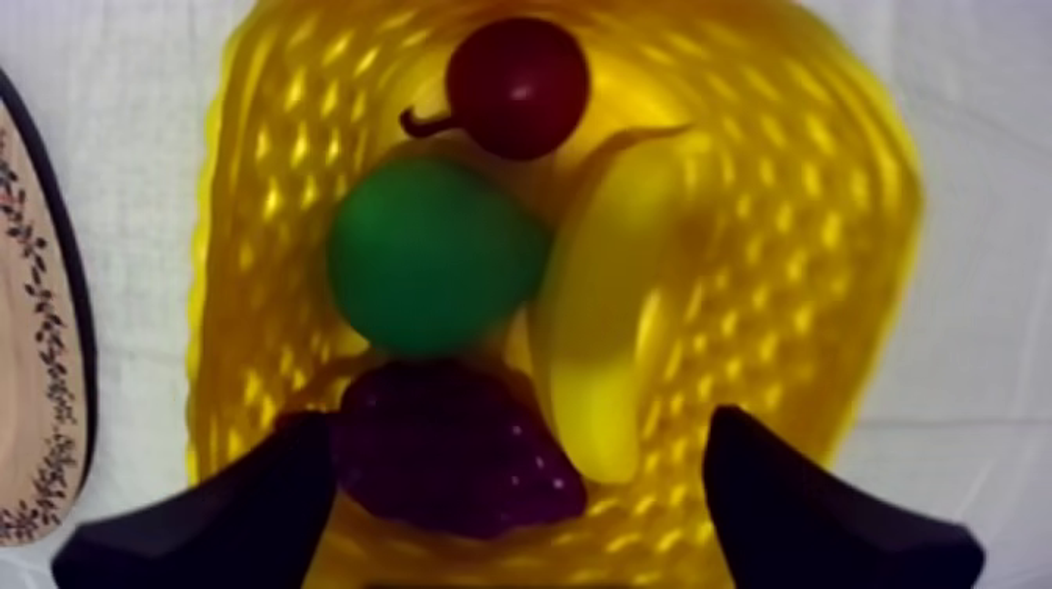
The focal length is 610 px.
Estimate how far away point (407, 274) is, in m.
0.169
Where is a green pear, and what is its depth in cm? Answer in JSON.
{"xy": [429, 257], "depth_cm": 16.9}
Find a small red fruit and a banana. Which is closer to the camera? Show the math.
Small red fruit: at (517, 85), depth ≈ 16.8 cm
Banana: at (619, 314), depth ≈ 21.1 cm
Depths: 16.8 < 21.1
Answer: small red fruit
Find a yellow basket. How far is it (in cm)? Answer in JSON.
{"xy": [785, 205], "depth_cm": 19.3}
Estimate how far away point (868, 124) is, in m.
0.137
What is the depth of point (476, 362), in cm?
22.1
